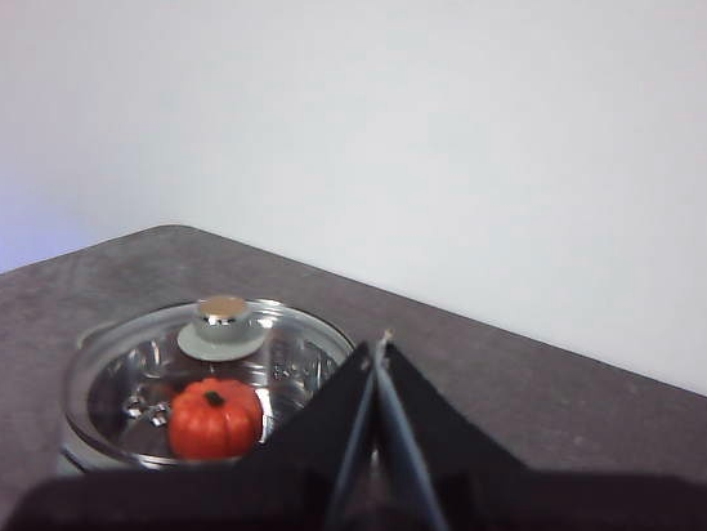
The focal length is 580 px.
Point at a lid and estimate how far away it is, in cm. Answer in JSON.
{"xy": [282, 355], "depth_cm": 56.6}
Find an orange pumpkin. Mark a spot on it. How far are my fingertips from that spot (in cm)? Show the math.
Where the fingertips would meet: at (375, 356), depth ≈ 13.4 cm
Orange pumpkin: at (214, 418), depth ≈ 47.7 cm
Ahead = object depth - fingertip depth = 47.7 - 13.4 = 34.3 cm
Right of the fingertips ≈ -13.2 cm
Down from the fingertips ≈ 11.7 cm
Straight-line distance = √(ahead² + right² + down²) = √(34.3² + (-13.2)² + 11.7²) = 38.6 cm
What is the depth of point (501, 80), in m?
0.78
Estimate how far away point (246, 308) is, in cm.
47.2
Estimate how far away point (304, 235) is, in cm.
101.9
